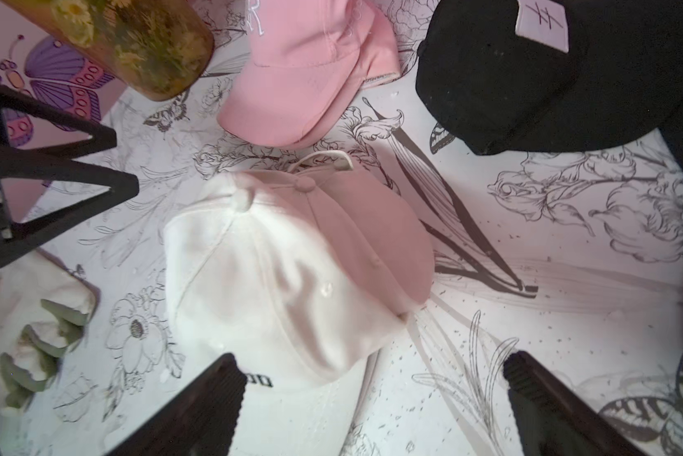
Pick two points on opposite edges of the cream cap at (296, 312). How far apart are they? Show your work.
True size ≈ 15.4 cm
Opposite edges: (176, 339), (431, 283)
Size in pixels = √((431 − 176)² + (339 − 283)²) = 261 px
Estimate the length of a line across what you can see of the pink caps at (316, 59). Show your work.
True size ≈ 16.3 cm
Opposite edges: (249, 45), (399, 76)
Size in pixels = √((399 − 249)² + (76 − 45)²) = 153 px
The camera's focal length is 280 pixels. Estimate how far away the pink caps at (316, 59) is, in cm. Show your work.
Distance = focal length × true size ÷ size in pixels = 280 × 16.3 ÷ 153 = 29.8 cm
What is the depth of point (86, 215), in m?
0.18
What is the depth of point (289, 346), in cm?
14.4
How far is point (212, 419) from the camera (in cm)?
8.0
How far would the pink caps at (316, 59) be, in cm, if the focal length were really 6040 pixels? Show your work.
Distance = focal length × true size ÷ size in pixels = 6040 × 16.3 ÷ 153 = 643.5 cm
